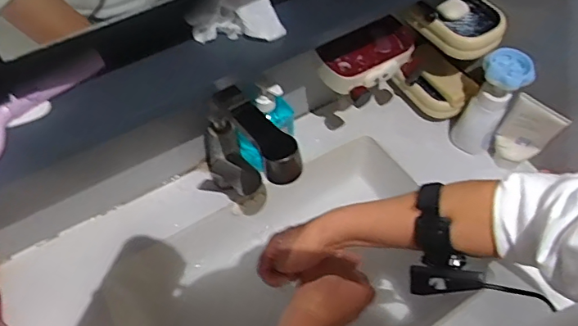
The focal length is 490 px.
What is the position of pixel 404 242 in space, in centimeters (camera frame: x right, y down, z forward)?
(12.3, 8.5, 51.5)

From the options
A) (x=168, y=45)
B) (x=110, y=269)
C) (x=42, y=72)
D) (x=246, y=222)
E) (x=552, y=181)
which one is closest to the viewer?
(x=552, y=181)

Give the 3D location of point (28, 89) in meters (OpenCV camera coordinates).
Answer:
(-0.258, -0.073, 0.481)

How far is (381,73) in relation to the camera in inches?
28.53

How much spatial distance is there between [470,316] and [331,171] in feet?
1.151

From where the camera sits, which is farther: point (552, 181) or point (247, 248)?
point (247, 248)

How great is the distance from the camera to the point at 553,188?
41.6 centimetres

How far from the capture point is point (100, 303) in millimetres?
708

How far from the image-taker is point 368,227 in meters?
0.526

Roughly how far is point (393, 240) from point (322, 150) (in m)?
0.379

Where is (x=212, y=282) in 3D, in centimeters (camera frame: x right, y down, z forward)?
(-13.7, 21.4, 86.6)

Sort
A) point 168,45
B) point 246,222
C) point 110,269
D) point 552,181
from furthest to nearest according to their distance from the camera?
point 246,222
point 110,269
point 168,45
point 552,181

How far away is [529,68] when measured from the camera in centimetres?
72.0

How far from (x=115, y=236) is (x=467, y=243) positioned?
0.533 meters

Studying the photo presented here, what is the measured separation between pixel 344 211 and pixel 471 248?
13.8 centimetres

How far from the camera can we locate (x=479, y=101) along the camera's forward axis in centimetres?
78.5

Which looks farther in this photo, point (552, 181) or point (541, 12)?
point (541, 12)

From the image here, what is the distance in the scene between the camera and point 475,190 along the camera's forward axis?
47.0 centimetres

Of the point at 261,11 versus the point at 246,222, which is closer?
the point at 261,11

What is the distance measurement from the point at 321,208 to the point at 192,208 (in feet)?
0.856

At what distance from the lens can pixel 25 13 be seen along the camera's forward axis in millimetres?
656

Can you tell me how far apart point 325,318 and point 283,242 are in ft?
0.322

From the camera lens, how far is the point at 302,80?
2.824 feet
